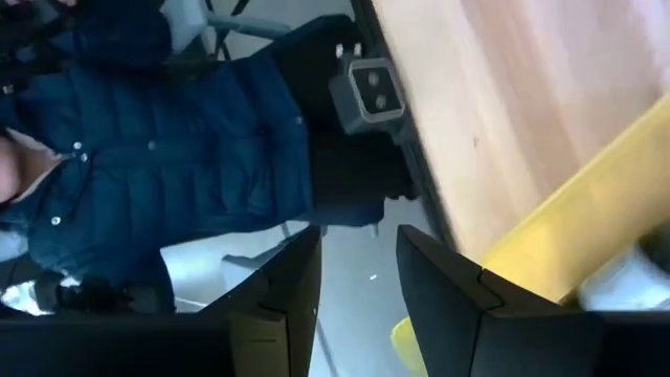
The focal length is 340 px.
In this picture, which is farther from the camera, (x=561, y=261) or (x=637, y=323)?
(x=561, y=261)

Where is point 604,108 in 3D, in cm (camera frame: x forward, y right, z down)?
(19.2, 15.5, -4.5)

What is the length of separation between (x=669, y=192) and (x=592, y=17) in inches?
3.98

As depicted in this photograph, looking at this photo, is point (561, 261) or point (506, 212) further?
point (506, 212)

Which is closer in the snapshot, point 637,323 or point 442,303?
point 637,323

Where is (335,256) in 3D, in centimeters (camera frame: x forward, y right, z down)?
(140.3, 0.9, 28.1)

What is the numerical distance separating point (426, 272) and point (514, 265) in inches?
7.84

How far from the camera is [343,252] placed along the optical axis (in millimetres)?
1357

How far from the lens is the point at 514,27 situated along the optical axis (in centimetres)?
21.5

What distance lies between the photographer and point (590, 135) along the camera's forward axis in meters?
0.201

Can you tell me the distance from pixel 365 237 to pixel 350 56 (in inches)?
40.48

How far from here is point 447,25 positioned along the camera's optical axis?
0.246 meters

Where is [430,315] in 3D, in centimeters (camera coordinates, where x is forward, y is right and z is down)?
(7.8, 2.2, 2.9)

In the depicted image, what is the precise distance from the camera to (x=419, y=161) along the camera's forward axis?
291 mm

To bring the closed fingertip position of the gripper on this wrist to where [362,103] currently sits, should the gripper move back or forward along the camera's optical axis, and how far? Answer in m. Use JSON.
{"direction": "forward", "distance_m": 0.144}

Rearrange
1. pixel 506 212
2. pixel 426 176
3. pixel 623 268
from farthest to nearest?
1. pixel 426 176
2. pixel 506 212
3. pixel 623 268

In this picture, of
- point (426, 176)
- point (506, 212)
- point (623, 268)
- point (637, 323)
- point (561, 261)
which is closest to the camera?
point (637, 323)

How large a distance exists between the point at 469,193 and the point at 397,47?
0.438 feet

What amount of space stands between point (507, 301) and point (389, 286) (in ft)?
3.979

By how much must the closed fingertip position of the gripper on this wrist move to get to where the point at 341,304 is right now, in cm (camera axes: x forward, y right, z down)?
(134.1, 2.5, 47.8)

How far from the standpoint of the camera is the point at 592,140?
0.201m

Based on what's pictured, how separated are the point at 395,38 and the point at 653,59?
0.546ft

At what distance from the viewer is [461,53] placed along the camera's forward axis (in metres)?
0.245

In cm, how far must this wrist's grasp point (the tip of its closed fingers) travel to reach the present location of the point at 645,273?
16.3

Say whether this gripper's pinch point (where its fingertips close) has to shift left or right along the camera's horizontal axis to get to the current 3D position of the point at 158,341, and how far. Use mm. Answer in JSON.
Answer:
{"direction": "left", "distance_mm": 29}

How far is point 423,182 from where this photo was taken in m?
0.299

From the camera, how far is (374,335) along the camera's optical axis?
4.392 ft
